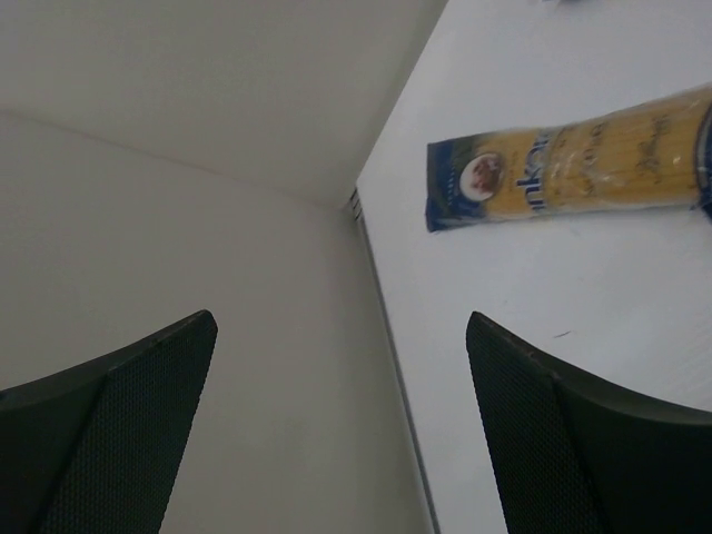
farther from camera: point <205, 240> or point <536, 195>?
Point <205, 240>.
Tell me the distance between the camera and point <683, 343>. (Unit: millimeters)
Around 210 mm.
the depth at point <344, 303>, in millimeters?
Around 591 mm.
I'd like the distance from the camera to point <365, 157>. (Unit: millimeters)
Around 700 mm.
What is the depth value of point <98, 149>, in millimeters?
Around 591 mm.
Would you say point <65, 320> sits under 500 mm away from the camera?
Yes.
